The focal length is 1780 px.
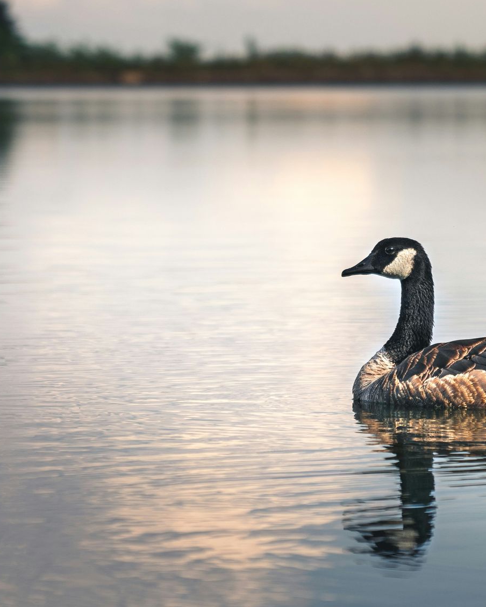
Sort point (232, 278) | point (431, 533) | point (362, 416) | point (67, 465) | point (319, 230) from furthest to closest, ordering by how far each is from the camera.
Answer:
point (319, 230)
point (232, 278)
point (362, 416)
point (67, 465)
point (431, 533)

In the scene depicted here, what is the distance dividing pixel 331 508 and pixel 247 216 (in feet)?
77.6

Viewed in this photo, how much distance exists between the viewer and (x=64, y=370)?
16038 mm

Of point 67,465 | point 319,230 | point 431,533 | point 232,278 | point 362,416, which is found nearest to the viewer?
point 431,533

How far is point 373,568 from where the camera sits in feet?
30.6

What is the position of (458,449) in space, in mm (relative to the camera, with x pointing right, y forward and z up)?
(1531, 12623, -1037)

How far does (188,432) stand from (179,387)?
82.6 inches

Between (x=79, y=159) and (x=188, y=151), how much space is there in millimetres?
6901

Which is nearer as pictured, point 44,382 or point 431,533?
point 431,533

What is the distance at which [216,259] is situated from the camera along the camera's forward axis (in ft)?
86.2

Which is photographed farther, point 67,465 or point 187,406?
point 187,406

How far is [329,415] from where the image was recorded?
551 inches

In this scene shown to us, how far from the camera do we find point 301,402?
1457 centimetres

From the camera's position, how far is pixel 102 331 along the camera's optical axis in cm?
1858

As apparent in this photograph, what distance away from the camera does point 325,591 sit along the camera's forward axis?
8892 millimetres

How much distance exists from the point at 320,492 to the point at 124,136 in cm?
6126

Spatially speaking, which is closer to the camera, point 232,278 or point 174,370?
point 174,370

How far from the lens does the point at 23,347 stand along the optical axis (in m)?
17.5

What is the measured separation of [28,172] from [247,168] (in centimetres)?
627

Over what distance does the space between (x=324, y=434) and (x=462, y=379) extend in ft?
4.22

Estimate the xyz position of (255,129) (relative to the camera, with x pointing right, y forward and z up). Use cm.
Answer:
(54, 7998, 769)

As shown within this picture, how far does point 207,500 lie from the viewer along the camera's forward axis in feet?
35.5

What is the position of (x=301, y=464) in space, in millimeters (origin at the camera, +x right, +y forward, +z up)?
(398, 12013, -1089)
